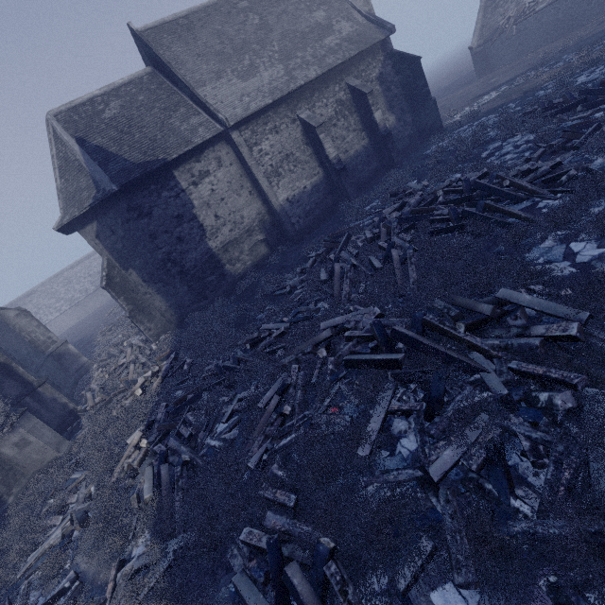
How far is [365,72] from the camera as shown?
62.0 ft

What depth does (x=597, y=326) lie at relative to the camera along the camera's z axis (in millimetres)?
4359

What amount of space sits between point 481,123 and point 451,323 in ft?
57.0

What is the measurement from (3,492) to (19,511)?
130cm

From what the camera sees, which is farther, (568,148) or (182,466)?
(568,148)

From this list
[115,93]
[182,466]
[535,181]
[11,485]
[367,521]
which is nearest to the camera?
[367,521]

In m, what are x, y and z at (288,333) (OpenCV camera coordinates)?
(-0.42, 0.94, 9.29)

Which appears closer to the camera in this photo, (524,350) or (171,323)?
(524,350)

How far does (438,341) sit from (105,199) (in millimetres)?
15217

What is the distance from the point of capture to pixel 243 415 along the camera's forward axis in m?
7.36

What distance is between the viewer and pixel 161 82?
16156 mm

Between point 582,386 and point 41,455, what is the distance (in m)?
14.8

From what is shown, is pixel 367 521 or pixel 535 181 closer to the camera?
pixel 367 521

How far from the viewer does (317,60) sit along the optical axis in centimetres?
1727

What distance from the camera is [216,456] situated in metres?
6.42

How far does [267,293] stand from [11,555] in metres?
10.6

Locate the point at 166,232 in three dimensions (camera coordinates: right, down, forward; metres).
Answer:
(-6.67, -3.46, 14.88)

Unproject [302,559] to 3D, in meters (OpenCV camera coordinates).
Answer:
(-0.01, 3.34, 3.93)

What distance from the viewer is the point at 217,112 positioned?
14773mm

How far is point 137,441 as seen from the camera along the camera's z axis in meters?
8.49

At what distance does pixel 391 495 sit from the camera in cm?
420

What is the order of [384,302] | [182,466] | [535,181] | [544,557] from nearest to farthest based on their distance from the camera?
1. [544,557]
2. [182,466]
3. [384,302]
4. [535,181]

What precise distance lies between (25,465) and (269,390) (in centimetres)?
998
